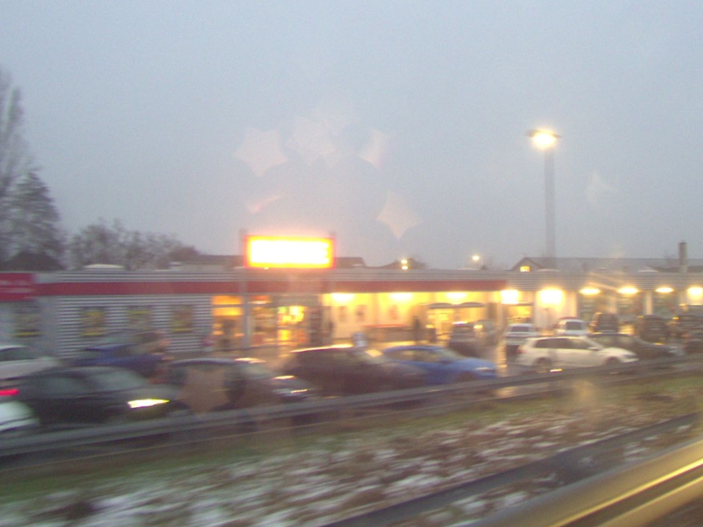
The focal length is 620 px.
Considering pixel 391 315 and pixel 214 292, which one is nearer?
pixel 214 292

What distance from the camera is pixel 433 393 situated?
54.9ft

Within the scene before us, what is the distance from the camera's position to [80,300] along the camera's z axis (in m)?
35.4

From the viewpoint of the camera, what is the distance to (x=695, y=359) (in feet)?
74.8

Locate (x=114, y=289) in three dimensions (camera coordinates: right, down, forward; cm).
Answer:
(-1307, 142, 3598)

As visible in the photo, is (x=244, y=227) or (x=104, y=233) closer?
(x=244, y=227)

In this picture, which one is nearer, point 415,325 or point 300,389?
point 300,389

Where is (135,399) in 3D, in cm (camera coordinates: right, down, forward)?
(-479, 294, 1435)

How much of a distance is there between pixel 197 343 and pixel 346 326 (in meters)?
11.0

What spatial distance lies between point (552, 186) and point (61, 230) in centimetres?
5554

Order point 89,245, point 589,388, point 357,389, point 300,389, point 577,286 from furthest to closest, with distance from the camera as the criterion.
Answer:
point 89,245, point 577,286, point 589,388, point 357,389, point 300,389

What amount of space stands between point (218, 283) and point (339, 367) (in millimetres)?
21833

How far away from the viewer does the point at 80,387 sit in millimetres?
14890

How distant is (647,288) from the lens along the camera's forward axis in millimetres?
57520

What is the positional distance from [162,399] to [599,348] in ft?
51.9

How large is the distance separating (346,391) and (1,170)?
81.0 m

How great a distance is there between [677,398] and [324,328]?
84.6 feet

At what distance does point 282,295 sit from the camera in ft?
131

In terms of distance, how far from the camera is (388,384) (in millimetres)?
17346

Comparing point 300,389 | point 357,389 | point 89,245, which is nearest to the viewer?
point 300,389

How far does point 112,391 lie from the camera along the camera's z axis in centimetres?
1559

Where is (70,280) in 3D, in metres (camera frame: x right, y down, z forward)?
(-15.04, 0.93, 35.25)

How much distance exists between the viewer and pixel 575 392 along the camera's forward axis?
753 inches
